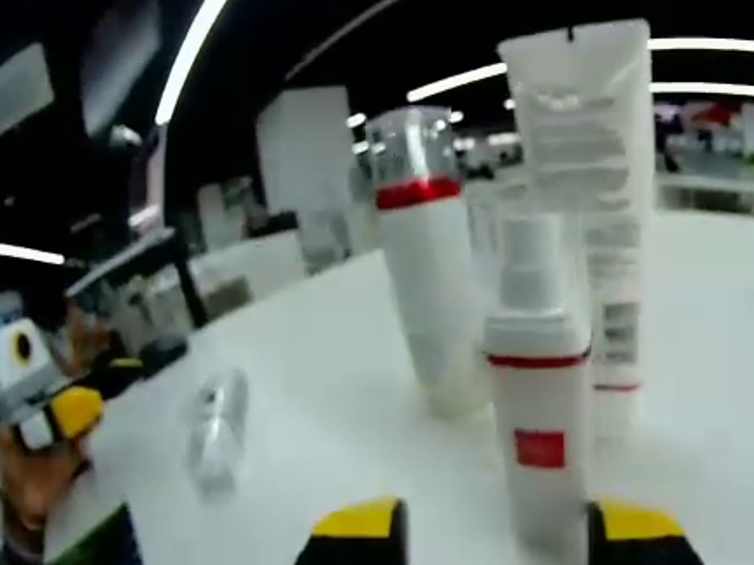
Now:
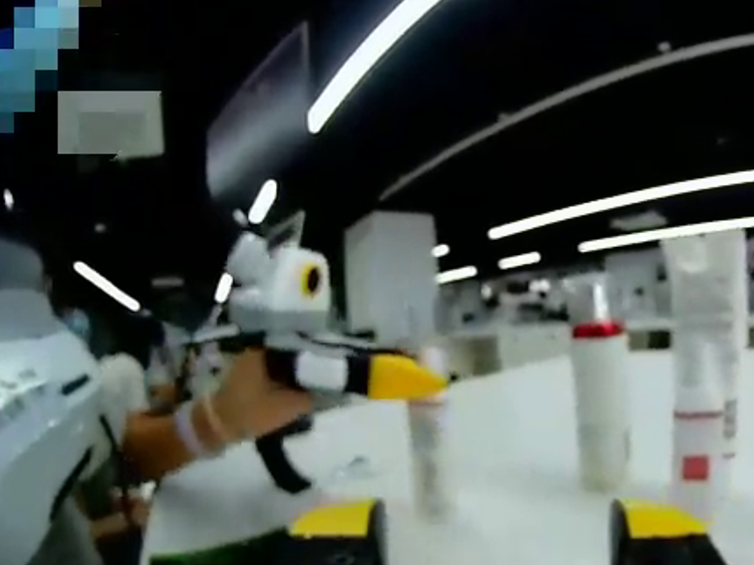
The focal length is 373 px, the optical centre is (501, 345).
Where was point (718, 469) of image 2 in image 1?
[575, 448]
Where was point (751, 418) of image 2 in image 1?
[674, 304]
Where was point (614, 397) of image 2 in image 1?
[447, 294]
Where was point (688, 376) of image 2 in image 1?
[502, 287]
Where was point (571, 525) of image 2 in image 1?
[395, 481]
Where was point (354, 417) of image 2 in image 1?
[232, 326]
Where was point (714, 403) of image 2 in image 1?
[557, 341]
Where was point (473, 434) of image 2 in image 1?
[335, 332]
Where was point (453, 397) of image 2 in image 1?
[336, 282]
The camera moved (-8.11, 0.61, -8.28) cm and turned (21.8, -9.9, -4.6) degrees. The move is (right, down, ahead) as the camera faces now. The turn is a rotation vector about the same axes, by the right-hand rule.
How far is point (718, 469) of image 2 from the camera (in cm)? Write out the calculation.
In image 1: (575, 448)
Lens distortion: too large to triangulate
Depth ≈ 17.0 cm
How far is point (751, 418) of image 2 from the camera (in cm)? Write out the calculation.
In image 1: (674, 304)
Lens distortion: too large to triangulate
Depth ≈ 36.3 cm
